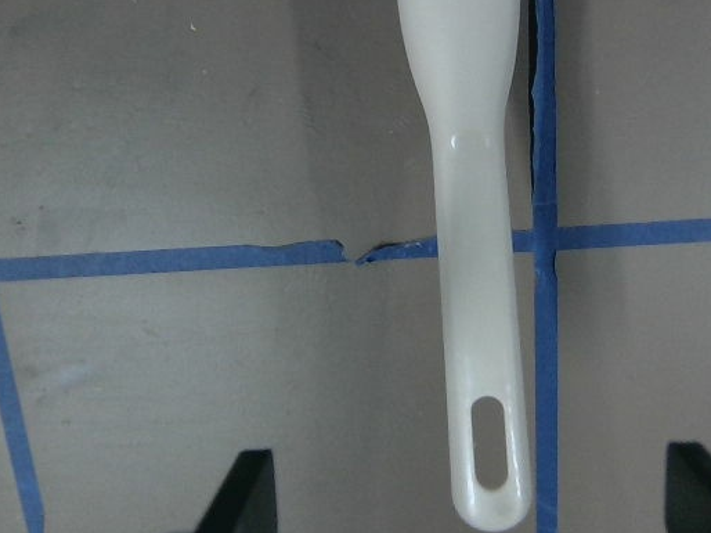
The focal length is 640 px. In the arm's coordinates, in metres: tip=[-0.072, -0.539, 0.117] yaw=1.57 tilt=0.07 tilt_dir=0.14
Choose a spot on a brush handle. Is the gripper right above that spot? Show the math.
Brush handle: pixel (473, 241)
Spot straight below the gripper: (458, 407)
Error right in the image ≈ 0.006 m
Error up in the image ≈ 0.047 m
Image right, in the arm's axes = (cos(yaw), sin(yaw)) = (cos(1.57), sin(1.57)) = (0.001, 1.000)
Image up, in the arm's axes = (-sin(yaw), cos(yaw)) = (-1.000, 0.001)
Move = error right · image right + error up · image up = 0.006 · (0.001, 1.000) + 0.047 · (-1.000, 0.001) = (-0.047, 0.006) m
New position = tip + move = (-0.072, -0.539) + (-0.047, 0.006) = (-0.119, -0.533) m
Length of the move = √((-0.047)² + 0.006²) = 0.047 m
Lined up (within 0.02 m)? 0.047 ≥ 0.02, so no
